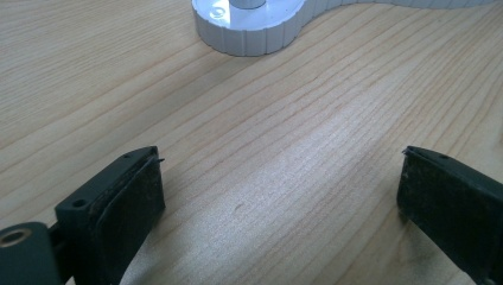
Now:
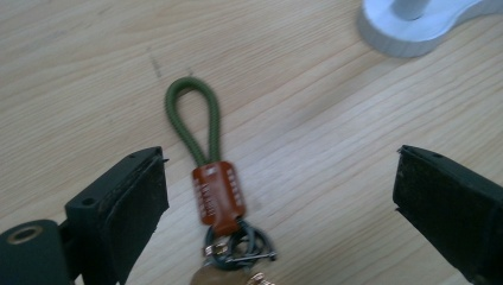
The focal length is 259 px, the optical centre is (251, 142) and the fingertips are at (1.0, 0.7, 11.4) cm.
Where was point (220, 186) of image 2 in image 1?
out of view
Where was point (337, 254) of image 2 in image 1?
out of view
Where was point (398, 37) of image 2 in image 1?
[232, 27]
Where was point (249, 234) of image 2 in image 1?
out of view
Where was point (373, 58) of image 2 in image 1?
[212, 61]
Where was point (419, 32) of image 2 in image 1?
[261, 21]
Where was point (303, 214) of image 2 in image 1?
out of view
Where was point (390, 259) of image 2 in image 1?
out of view
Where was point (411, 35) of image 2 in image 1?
[250, 24]
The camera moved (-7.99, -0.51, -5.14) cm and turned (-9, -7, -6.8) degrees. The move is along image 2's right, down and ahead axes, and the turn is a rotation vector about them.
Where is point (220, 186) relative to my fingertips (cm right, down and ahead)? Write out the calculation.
Match in image 1: out of view, so can't triangulate
Estimated depth ≈ 14.2 cm
Right of the camera = (x − centre x) × depth / focal length = (220 − 251) × 14.2 / 259 = -1.7 cm
Down from the camera = (y − centre y) × depth / focal length = (186 − 142) × 14.2 / 259 = 2.4 cm
From the fingertips = (right, down, depth) − fingertips = (-1.7, 2.4, 14.2) − (1.0, 0.7, 11.4) = (-2.7, 1.7, 2.8) cm
Would the fingertips close on that exact spot? no
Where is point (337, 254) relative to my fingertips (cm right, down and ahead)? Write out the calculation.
Match in image 1: out of view, so can't triangulate
Estimated depth ≈ 13.7 cm
Right of the camera = (x − centre x) × depth / focal length = (337 − 251) × 13.7 / 259 = 4.5 cm
Down from the camera = (y − centre y) × depth / focal length = (254 − 142) × 13.7 / 259 = 5.9 cm
From the fingertips = (right, down, depth) − fingertips = (4.5, 5.9, 13.7) − (1.0, 0.7, 11.4) = (3.5, 5.2, 2.3) cm
Would the fingertips close on that exact spot? no
